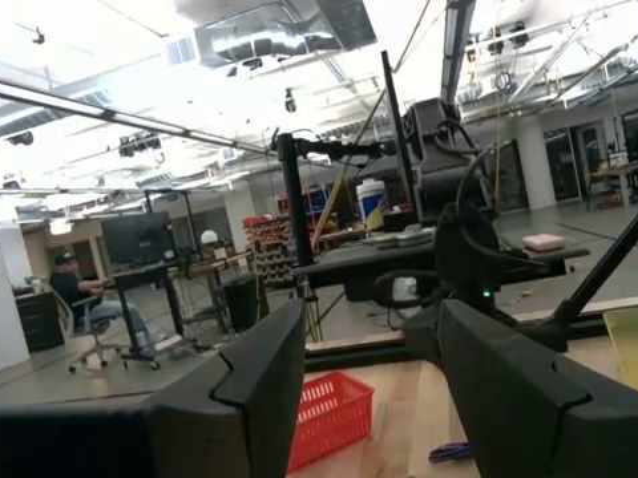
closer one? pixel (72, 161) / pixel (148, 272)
pixel (148, 272)

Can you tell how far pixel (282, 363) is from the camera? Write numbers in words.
eight centimetres

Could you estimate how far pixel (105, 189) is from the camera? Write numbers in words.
four hundred sixty-six centimetres

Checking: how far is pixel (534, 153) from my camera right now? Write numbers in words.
four hundred twenty-three centimetres

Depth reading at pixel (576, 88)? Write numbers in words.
four hundred fifteen centimetres

